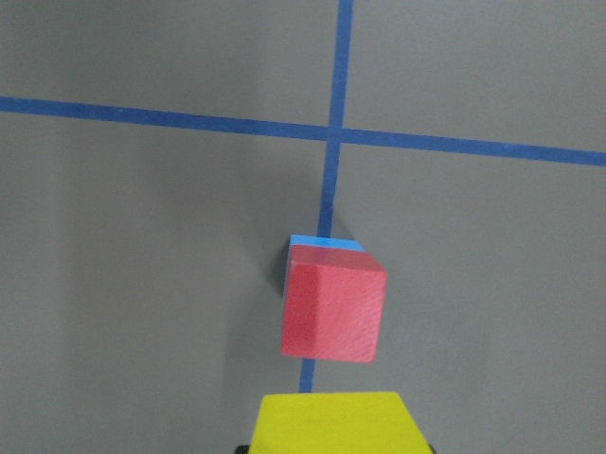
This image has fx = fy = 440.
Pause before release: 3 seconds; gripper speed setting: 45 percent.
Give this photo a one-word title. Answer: Blocks
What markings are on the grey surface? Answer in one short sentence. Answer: Two blue lines cross each other on it.
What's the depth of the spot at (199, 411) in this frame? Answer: around 31.9 centimetres
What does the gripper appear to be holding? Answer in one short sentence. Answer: It appears to be holding a yellow block.
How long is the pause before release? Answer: 3 seconds
